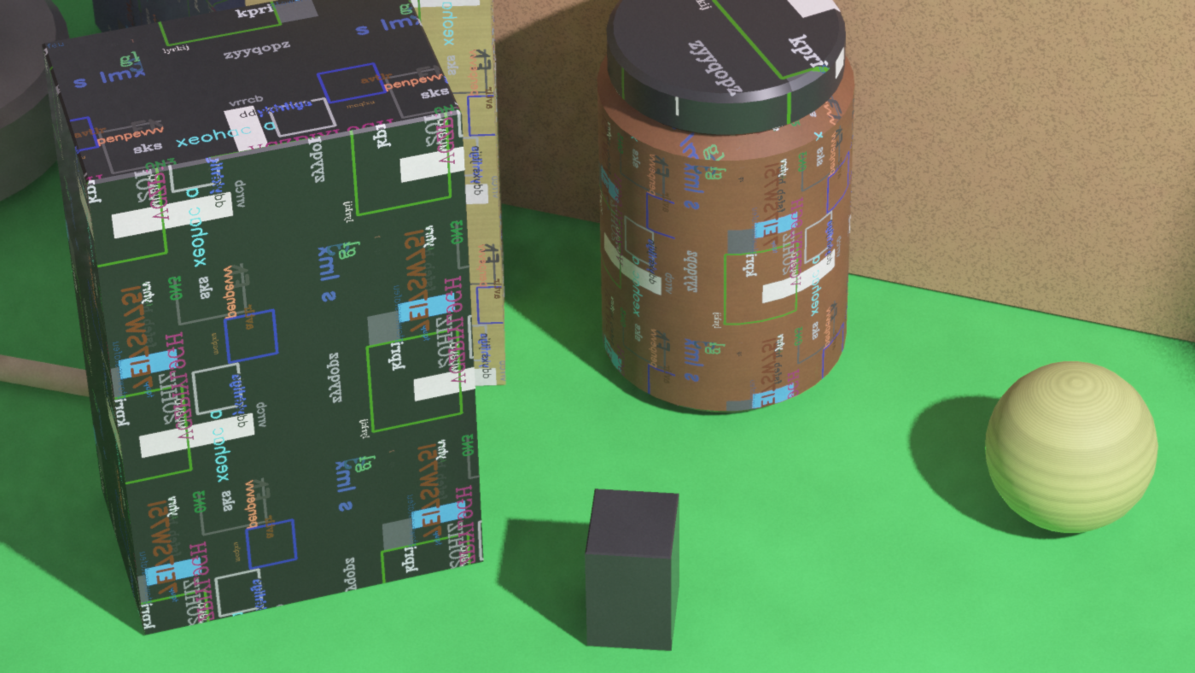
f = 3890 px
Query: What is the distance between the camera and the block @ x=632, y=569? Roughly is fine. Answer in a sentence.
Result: The camera depth at the block @ x=632, y=569 is 107 cm.
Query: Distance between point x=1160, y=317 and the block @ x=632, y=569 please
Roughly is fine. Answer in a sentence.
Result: Between point x=1160, y=317 and the block @ x=632, y=569, the distance is 21 cm.
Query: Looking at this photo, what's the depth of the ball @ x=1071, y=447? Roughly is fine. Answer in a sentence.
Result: In camera coordinates, the ball @ x=1071, y=447 has a depth of 109 cm.
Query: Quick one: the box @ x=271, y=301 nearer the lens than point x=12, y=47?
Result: yes
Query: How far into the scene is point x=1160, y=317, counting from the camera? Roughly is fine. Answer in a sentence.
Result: The estimated depth of point x=1160, y=317 from the camera is 118 cm.
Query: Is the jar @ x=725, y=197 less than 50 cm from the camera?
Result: no
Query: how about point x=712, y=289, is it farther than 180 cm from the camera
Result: no
